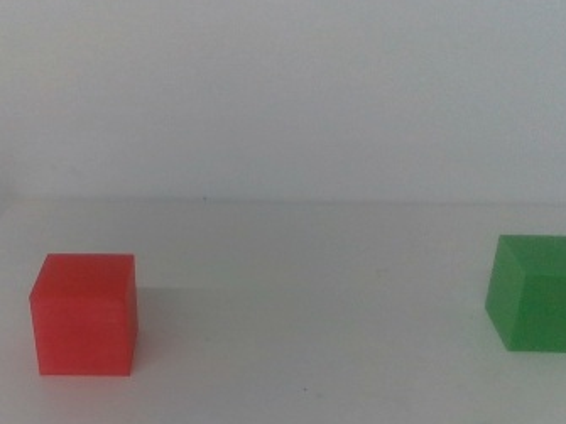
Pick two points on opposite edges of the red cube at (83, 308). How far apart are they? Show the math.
Physical size ≈ 7.0 cm
Opposite edges: (83, 254), (83, 375)
Size in pixels = 375 − 254 = 121 px
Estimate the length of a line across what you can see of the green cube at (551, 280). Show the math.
Physical size ≈ 6.8 cm
Opposite edges: (550, 352), (553, 236)
Size in pixels = √((553 − 550)² + (352 − 236)²) = 116 px
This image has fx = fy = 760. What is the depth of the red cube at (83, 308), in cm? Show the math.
Distance from the camera = focal length × physical size ÷ size in pixels = 760 × 7.0 ÷ 121 = 44.0 cm
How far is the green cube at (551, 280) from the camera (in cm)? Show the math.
Distance from the camera = focal length × physical size ÷ size in pixels = 760 × 6.8 ÷ 116 = 44.6 cm
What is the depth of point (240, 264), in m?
0.543
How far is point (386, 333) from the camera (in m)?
0.463
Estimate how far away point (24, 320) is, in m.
0.479
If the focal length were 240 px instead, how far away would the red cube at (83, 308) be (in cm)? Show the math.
Distance from the camera = focal length × physical size ÷ size in pixels = 240 × 7.0 ÷ 121 = 13.9 cm
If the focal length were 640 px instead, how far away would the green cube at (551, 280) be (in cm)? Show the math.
Distance from the camera = focal length × physical size ÷ size in pixels = 640 × 6.8 ÷ 116 = 37.5 cm
